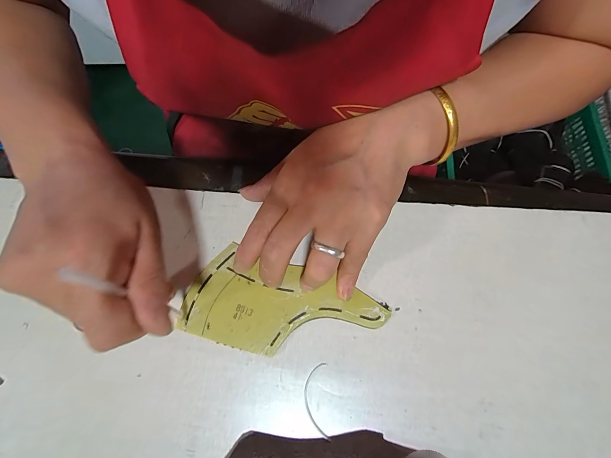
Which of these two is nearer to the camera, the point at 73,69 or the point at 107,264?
the point at 107,264

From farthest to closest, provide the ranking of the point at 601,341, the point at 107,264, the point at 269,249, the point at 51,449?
the point at 601,341 > the point at 51,449 > the point at 269,249 > the point at 107,264

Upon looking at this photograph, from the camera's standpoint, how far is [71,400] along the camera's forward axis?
217 mm

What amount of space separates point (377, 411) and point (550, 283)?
171 mm

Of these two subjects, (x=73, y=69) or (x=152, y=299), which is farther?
(x=73, y=69)

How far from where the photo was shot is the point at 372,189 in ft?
0.627

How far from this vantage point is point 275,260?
0.190m

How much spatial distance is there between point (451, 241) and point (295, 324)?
0.141 meters

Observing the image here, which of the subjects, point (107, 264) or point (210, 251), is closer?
point (107, 264)

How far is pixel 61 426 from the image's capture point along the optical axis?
8.42 inches

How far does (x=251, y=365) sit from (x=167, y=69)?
20.3cm

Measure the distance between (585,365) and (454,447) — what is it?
117mm

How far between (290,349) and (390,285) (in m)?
0.090

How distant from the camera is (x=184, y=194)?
0.254m

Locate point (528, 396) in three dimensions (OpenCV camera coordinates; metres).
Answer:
(0.159, 0.119, 0.219)

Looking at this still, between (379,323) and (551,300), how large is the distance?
0.140m

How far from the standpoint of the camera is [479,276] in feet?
0.788

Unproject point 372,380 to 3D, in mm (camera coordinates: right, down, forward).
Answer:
(49, 109, 224)

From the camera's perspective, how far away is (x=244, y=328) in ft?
0.742

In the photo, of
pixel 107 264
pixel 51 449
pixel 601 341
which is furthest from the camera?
pixel 601 341

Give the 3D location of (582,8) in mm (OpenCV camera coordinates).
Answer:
(181, -144, 191)

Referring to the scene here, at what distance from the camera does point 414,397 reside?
0.219 metres

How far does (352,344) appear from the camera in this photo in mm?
228
